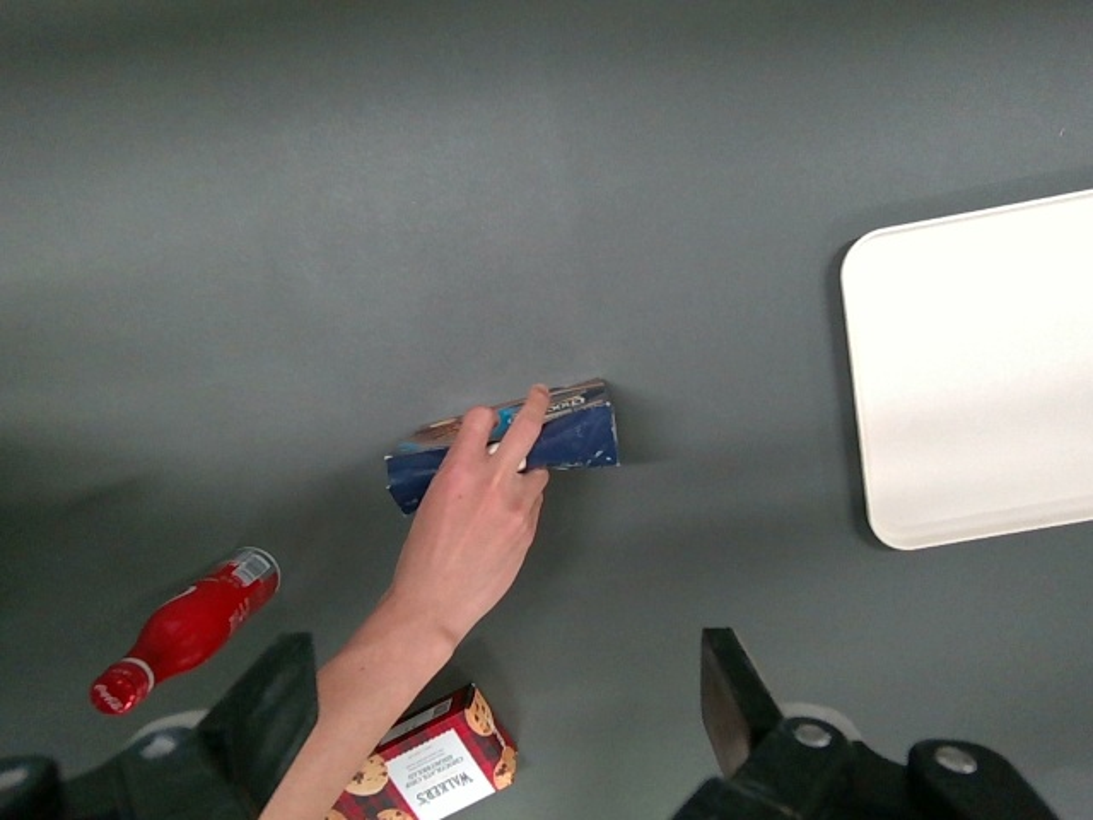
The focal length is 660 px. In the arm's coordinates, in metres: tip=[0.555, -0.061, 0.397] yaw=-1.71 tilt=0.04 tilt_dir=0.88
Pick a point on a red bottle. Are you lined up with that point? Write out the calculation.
Red bottle: pixel (183, 632)
Going straight down, the gripper lands at: (545, 433)
Error right in the picture: about -0.239 m
Error up in the picture: about -0.124 m
Picture right, in the arm's axes = (cos(yaw), sin(yaw)) = (cos(-1.71), sin(-1.71)) = (-0.139, -0.990)
Picture up, in the arm's axes = (-sin(yaw), cos(yaw)) = (0.990, -0.139)
Move = error right * picture right + error up * picture up = -0.239 * (-0.139, -0.990) + (-0.124) * (0.990, -0.139) = (-0.090, 0.254) m
Target = tip + move = (0.555, -0.061) + (-0.090, 0.254) = (0.465, 0.193) m
Distance to move = sqrt((-0.090)^2 + 0.254^2) = 0.269 m
Lined up (within 0.02 m)? 0.269 >= 0.02, so no
